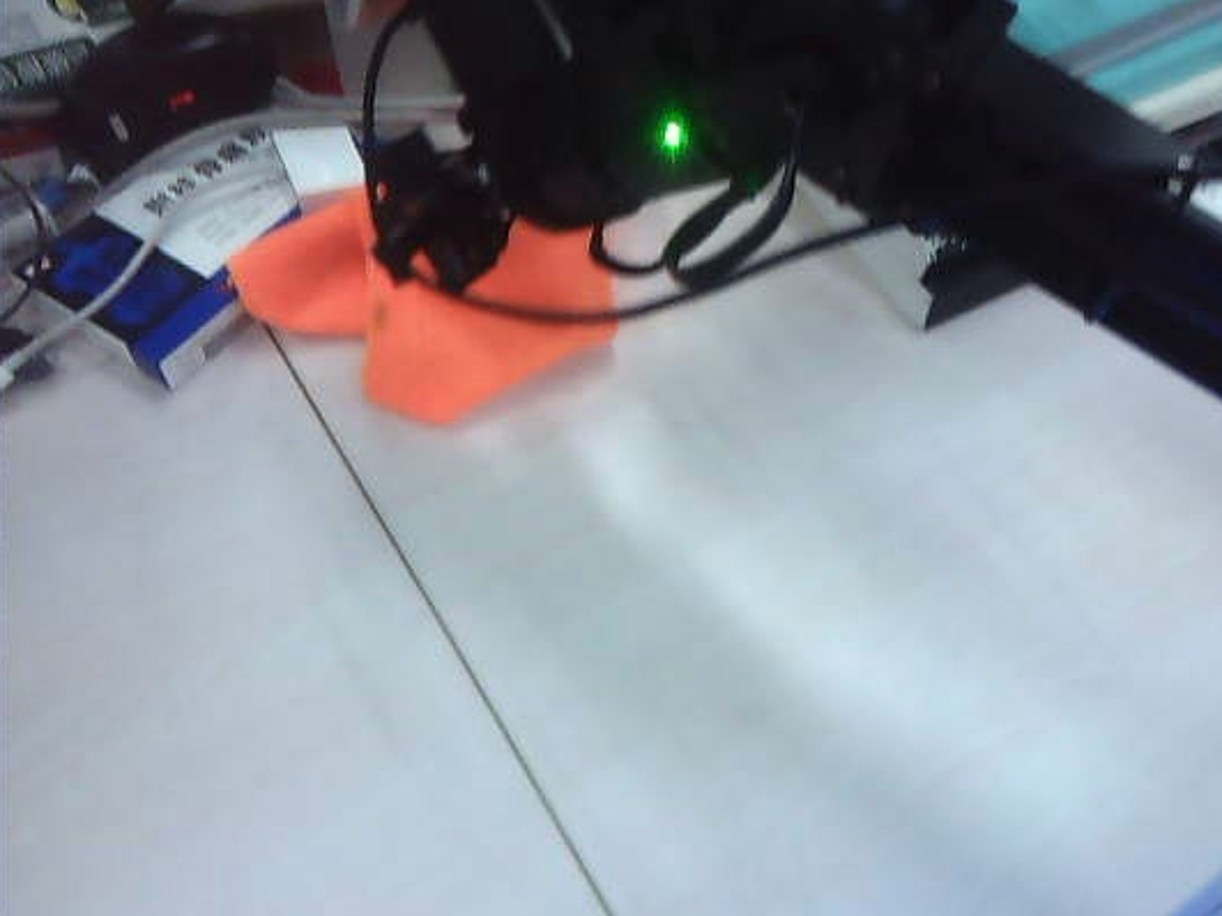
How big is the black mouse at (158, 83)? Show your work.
True size ≈ 11.0 cm
Endpoints: (64, 126), (261, 37)
Size in pixels = √((261 - 64)² + (126 - 37)²) = 216 px
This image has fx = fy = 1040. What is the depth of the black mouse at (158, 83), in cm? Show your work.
Distance from the camera = focal length × true size / size in pixels = 1040 × 11.0 / 216 = 53.0 cm
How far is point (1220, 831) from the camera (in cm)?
49.9
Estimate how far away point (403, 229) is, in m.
0.397
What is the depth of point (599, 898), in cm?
44.2
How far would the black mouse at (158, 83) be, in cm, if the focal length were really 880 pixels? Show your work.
Distance from the camera = focal length × true size / size in pixels = 880 × 11.0 / 216 = 44.8 cm
